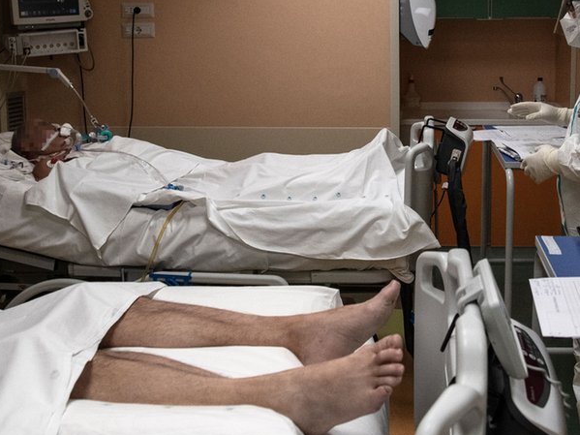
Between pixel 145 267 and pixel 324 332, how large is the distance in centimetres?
119

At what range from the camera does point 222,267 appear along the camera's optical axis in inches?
118

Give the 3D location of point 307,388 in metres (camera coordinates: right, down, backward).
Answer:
(0.03, 0.31, -1.61)

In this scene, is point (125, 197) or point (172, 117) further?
point (172, 117)

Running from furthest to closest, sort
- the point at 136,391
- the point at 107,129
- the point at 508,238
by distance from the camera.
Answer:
the point at 107,129
the point at 508,238
the point at 136,391

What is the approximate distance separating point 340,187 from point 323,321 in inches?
51.6

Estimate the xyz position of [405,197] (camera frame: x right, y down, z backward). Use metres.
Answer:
(0.40, -0.07, -3.06)

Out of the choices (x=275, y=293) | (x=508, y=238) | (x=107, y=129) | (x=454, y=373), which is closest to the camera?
(x=454, y=373)

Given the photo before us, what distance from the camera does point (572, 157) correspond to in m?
2.78

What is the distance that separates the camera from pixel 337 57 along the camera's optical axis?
182 inches

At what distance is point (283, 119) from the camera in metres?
4.71

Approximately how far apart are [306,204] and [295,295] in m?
0.67

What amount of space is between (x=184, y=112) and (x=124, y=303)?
9.13ft

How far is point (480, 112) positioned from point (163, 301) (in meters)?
3.47

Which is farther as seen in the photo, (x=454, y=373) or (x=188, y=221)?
(x=188, y=221)

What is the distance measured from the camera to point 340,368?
1637 mm

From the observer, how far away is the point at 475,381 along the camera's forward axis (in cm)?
112

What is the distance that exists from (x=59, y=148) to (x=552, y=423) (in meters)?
2.90

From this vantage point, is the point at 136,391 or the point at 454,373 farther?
the point at 136,391

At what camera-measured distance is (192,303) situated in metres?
2.29

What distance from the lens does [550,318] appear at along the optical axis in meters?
1.51

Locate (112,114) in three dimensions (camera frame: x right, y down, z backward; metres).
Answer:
(-0.93, -0.54, -4.80)

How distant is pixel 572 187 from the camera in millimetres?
2959
